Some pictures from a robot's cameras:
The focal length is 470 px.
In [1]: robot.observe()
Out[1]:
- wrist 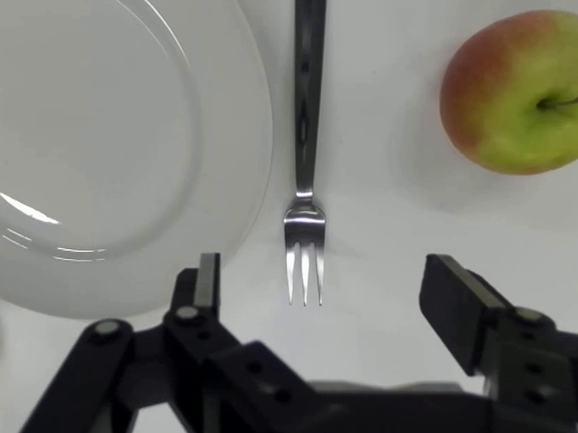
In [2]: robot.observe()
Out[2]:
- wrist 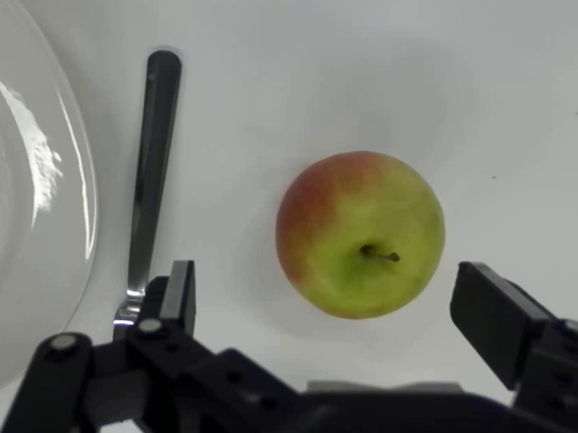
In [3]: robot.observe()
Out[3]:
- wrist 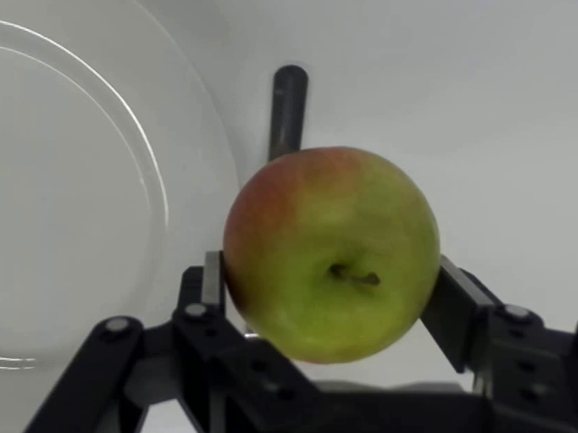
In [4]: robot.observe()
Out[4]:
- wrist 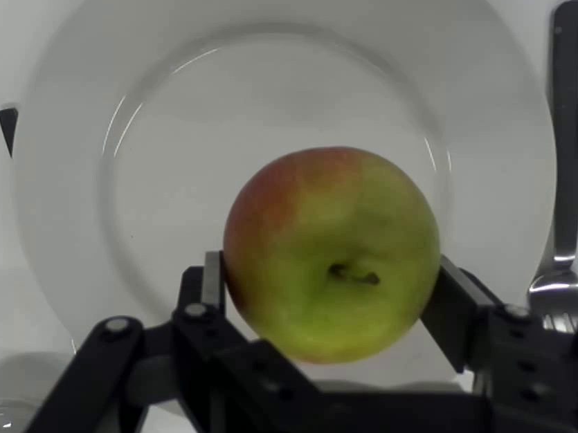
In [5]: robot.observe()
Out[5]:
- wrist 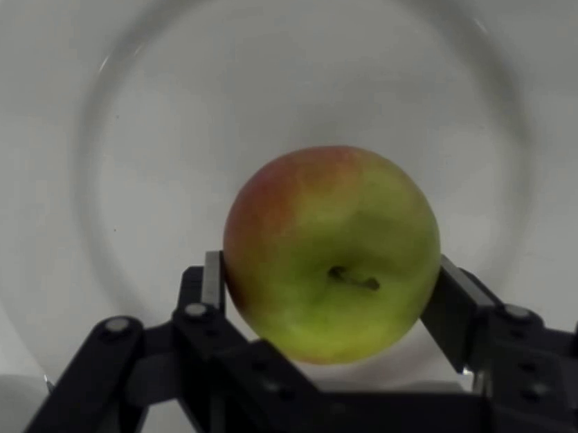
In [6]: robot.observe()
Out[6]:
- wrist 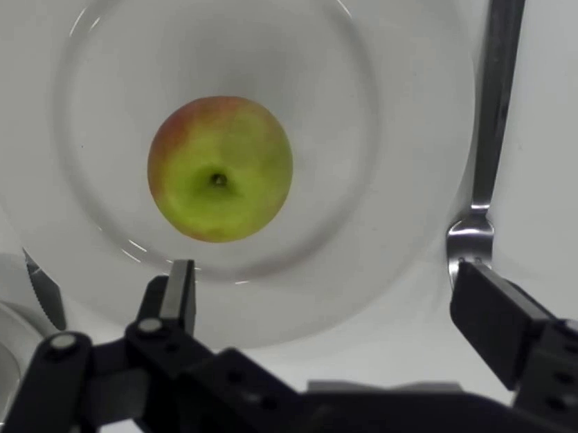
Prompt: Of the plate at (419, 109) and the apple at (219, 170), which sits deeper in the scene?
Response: the plate

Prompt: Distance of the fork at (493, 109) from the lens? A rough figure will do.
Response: approx. 26 centimetres

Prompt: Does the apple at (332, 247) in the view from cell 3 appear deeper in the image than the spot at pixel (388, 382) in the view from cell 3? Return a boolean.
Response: false

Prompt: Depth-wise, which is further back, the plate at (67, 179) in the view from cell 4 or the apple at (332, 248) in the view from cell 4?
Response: the plate

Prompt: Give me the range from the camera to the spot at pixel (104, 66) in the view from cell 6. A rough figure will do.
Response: approx. 25 centimetres

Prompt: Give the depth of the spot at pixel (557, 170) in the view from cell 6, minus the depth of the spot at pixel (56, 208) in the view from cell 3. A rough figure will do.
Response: 5 centimetres

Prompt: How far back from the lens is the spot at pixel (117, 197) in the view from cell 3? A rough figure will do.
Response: approx. 23 centimetres

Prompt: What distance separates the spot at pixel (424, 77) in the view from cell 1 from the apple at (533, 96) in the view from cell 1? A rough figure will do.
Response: approx. 7 centimetres

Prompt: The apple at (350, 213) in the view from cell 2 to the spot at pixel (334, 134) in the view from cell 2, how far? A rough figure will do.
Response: approx. 7 centimetres

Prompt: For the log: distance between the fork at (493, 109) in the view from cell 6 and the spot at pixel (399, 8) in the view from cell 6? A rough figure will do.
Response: approx. 7 centimetres

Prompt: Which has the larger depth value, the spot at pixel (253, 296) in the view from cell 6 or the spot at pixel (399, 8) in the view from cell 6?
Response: the spot at pixel (253, 296) in the view from cell 6

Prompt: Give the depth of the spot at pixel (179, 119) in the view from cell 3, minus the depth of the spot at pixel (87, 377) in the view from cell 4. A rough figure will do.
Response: 12 centimetres

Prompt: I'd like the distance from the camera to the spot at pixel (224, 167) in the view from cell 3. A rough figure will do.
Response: approx. 22 centimetres

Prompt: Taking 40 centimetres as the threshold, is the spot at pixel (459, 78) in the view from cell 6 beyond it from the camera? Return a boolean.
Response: false

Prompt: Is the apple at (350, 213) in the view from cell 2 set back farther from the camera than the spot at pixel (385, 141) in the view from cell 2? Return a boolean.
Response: false

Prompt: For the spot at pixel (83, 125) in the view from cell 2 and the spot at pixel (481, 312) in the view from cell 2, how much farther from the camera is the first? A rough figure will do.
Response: approx. 5 centimetres

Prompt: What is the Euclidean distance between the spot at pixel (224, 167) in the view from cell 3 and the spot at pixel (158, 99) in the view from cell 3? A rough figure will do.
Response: approx. 4 centimetres

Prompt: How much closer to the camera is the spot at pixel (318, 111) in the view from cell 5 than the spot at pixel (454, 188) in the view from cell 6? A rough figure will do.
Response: 7 centimetres

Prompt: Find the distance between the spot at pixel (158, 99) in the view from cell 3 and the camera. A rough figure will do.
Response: approx. 21 centimetres

